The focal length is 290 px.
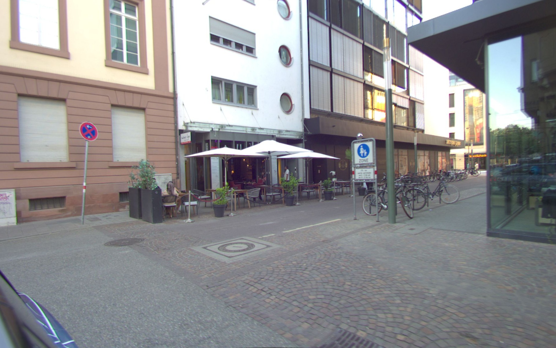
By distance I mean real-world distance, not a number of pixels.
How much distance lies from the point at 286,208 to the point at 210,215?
309 cm

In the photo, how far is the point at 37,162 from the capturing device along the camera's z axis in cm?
957

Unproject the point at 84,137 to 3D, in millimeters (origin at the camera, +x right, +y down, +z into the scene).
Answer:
(-5828, -1058, 8880)

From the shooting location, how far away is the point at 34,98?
9.72 meters

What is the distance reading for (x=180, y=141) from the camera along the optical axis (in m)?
13.0

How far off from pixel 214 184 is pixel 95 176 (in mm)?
5107

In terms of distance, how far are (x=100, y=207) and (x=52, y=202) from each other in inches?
58.1

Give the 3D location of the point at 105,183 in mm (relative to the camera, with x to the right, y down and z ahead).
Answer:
(-6382, 384, 10980)

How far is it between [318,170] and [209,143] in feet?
28.4

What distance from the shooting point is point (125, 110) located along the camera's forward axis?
38.3 ft

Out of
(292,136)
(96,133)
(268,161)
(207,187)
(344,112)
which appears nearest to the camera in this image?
(96,133)

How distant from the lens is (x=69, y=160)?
10.4 m

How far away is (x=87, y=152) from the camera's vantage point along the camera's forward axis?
29.7 feet

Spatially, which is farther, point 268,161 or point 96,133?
point 268,161

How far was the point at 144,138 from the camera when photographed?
12.2 metres

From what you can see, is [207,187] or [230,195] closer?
[230,195]

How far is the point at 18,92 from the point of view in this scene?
931 cm

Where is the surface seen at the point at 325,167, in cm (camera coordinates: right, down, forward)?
(368, -37, 2054)

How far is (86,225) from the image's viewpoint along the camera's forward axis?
8.50 m

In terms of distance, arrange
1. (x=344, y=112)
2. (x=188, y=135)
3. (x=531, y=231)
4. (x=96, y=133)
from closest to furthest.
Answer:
(x=531, y=231) < (x=96, y=133) < (x=188, y=135) < (x=344, y=112)

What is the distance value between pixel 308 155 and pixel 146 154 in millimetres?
7368

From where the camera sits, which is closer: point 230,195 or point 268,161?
point 230,195

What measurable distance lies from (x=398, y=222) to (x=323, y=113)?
46.6 feet
